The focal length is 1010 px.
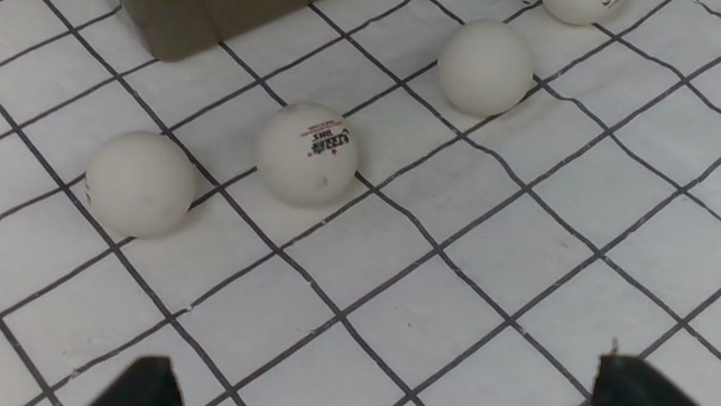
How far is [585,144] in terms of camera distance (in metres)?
0.42

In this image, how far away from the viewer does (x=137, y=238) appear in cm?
38.5

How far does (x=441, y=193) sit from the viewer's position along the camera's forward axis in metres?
0.40

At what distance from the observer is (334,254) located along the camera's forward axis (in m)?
0.38

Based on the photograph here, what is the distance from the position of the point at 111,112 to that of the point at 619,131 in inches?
8.40

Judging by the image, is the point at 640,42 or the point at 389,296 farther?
the point at 640,42

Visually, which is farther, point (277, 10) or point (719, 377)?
point (277, 10)

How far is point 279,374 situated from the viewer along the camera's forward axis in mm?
352

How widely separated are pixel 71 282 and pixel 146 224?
3.5cm

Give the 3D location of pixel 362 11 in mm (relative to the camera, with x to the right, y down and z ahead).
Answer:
(1, -89, 465)

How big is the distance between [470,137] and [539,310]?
0.09m

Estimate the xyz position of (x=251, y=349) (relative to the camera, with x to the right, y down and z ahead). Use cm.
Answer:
(-3.8, 5.1, 35.7)

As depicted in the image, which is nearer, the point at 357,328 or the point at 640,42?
the point at 357,328

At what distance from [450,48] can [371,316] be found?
0.12 metres

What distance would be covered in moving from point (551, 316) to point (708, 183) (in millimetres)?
95

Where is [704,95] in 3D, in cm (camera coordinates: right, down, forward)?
(15.0, -4.7, 44.1)

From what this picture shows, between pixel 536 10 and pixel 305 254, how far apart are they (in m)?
0.18

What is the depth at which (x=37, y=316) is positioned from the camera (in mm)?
364

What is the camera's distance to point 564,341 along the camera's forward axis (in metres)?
0.36

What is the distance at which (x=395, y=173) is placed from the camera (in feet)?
1.34

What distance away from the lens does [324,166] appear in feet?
1.22
